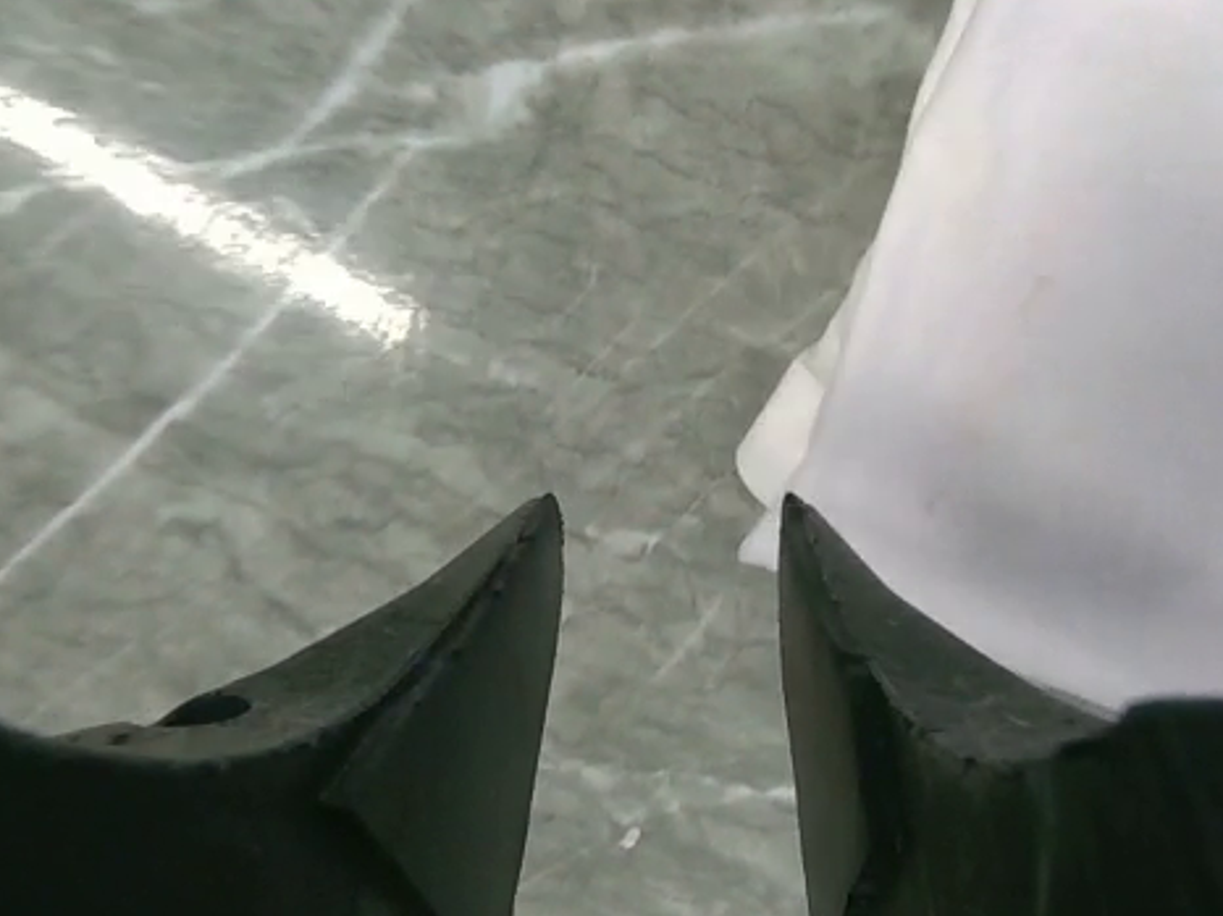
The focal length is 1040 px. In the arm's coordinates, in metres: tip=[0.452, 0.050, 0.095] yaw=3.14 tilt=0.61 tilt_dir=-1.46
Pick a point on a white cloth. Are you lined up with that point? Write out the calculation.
White cloth: pixel (1158, 400)
Spot straight below the gripper: (711, 378)
Offset right in the picture ~ 0.086 m
Offset up in the picture ~ 0.006 m (measured in the arm's xy plane; from this camera angle, the point appears below the landing spot)
Picture right, in the arm's axes = (cos(yaw), sin(yaw)) = (cos(3.14), sin(3.14)) = (-1.000, 0.002)
Picture up, in the arm's axes = (-sin(yaw), cos(yaw)) = (-0.002, -1.000)
Move = offset right * picture right + offset up * picture up = 0.086 * (-1.000, 0.002) + 0.006 * (-0.002, -1.000) = (-0.086, -0.006) m
New position = tip + move = (0.452, 0.050) + (-0.086, -0.006) = (0.366, 0.044) m
Distance to move = sqrt((-0.086)**2 + (-0.006)**2) = 0.086 m
Lined up (within 0.02 m)? 0.086 >= 0.02, so no
